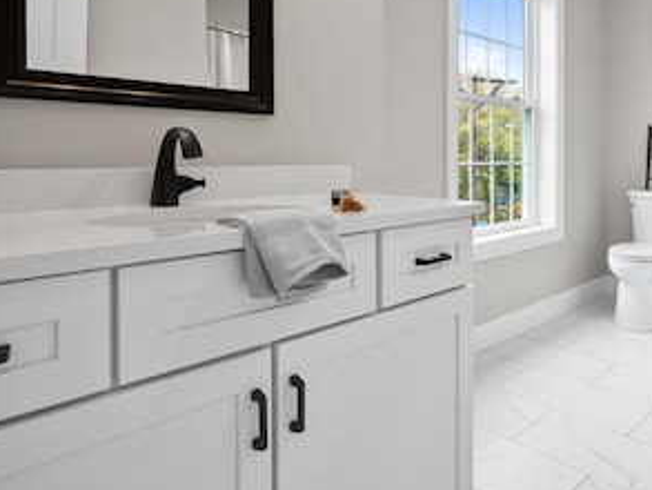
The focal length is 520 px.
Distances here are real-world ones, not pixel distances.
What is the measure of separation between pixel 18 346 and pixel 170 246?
0.21 m

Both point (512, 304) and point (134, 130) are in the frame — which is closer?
point (134, 130)

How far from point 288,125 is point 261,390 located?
879 millimetres

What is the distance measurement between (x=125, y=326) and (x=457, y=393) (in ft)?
2.67

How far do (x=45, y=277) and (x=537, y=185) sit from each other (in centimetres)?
303

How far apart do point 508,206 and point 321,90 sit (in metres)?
1.89

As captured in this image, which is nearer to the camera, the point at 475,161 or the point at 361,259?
the point at 361,259

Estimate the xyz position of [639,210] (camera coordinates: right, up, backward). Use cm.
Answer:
(217, 22, -322)

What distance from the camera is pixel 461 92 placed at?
2797mm

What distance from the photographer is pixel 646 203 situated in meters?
3.16

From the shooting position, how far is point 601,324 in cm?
308

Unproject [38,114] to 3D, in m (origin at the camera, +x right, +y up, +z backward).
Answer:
(-0.61, 0.31, -1.31)

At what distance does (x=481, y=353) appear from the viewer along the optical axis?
2.84 m

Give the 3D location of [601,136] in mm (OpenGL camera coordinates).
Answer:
(2097, 806, -3514)

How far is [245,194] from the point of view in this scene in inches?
61.1

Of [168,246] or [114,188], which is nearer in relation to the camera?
[168,246]

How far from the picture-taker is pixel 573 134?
3.24m

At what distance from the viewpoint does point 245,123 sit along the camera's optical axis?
1.58 meters

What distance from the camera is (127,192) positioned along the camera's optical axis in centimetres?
140

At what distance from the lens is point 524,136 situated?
10.4ft

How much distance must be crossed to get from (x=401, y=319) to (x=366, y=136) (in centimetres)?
82

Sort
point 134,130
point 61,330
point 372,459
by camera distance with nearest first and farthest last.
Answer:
1. point 61,330
2. point 372,459
3. point 134,130

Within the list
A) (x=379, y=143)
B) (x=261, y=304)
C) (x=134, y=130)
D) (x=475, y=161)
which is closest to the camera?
(x=261, y=304)
